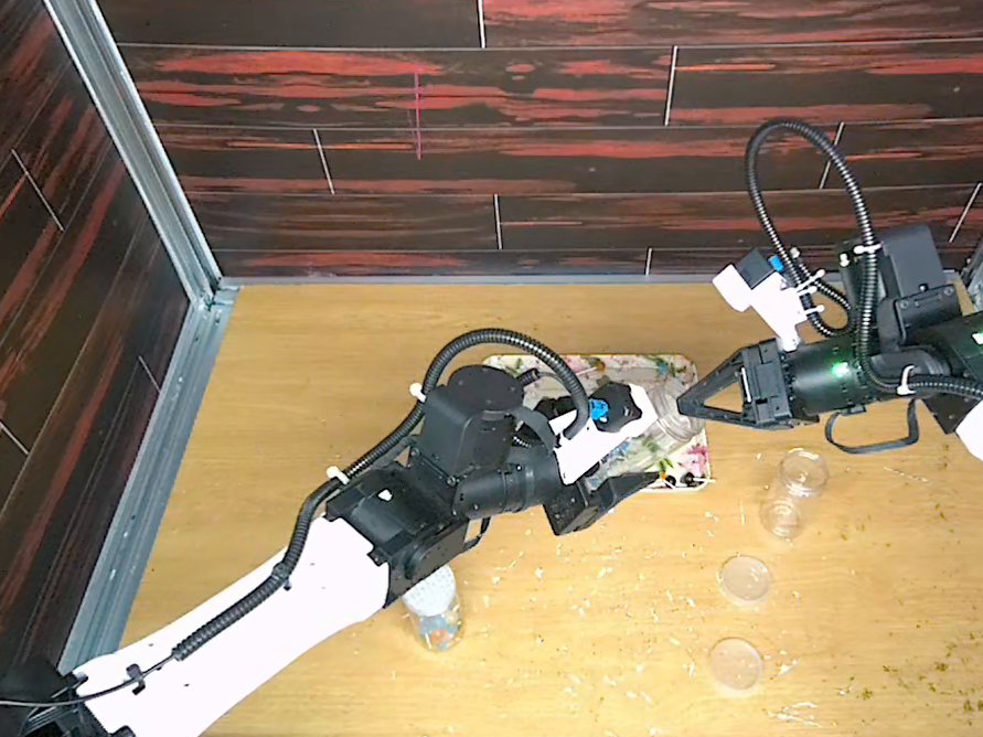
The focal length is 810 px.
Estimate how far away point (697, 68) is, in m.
0.97
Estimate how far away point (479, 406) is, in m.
0.57
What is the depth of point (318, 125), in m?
1.03
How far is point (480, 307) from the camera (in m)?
1.21
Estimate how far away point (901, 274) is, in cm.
56.7
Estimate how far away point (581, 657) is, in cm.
87.4
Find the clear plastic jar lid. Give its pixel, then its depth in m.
(747, 581), 0.924 m
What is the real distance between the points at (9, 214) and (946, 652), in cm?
108.3
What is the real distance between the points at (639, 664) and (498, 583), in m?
0.18
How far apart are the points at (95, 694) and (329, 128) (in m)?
0.77
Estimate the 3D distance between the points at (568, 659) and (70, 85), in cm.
87.4
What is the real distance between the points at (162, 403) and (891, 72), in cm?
105.4
